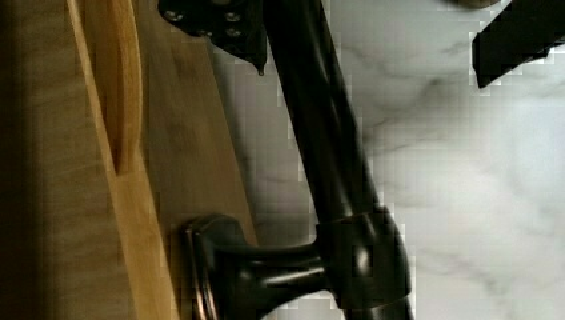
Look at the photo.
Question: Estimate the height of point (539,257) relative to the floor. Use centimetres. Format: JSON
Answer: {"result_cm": 0.0}

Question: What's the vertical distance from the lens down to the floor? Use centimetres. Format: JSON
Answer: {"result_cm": 22.7}

